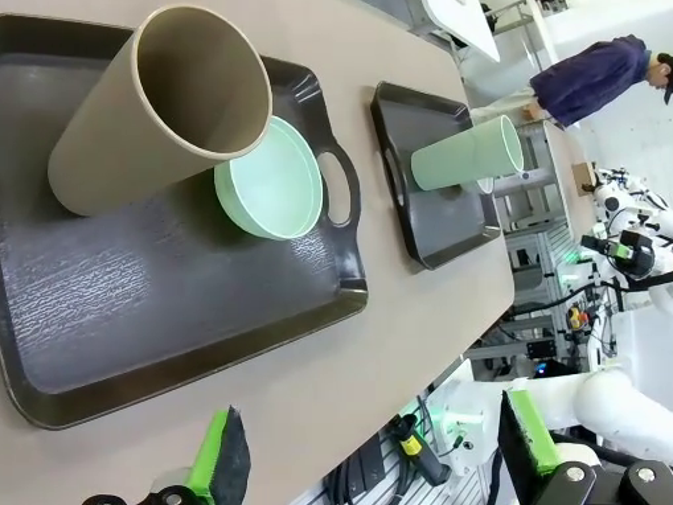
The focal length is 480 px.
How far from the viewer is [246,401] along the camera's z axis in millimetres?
411

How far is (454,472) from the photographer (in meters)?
0.96

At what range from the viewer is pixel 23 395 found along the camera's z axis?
0.24m

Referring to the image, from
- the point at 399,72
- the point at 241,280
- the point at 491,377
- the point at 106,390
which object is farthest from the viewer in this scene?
the point at 491,377

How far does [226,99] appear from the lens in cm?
27.0

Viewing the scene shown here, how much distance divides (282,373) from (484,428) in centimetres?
62.7

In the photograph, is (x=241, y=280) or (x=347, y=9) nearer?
(x=241, y=280)

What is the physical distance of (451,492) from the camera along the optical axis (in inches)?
37.65

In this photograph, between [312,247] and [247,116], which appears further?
[312,247]

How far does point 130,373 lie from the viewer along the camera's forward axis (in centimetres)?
32.3

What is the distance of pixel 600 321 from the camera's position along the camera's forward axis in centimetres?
237.9

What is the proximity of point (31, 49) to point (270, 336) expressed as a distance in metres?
0.32

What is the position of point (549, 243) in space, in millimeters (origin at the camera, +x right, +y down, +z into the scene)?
(1119, -41, 2361)

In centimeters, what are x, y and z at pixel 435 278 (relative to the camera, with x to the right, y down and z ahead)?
(15.5, 4.1, 73.9)

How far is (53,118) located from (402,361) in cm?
49.7

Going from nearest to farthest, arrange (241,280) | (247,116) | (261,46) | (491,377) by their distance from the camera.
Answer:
(247,116) < (241,280) < (261,46) < (491,377)

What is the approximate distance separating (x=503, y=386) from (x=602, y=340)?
1.79 meters

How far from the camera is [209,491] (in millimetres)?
99

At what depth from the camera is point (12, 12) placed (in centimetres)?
25.3

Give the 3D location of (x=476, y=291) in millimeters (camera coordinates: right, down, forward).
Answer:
(262, 74, 871)

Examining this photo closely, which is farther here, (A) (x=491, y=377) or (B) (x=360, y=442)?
(A) (x=491, y=377)

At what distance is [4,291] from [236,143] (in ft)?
0.60

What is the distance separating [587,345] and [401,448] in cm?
184.6
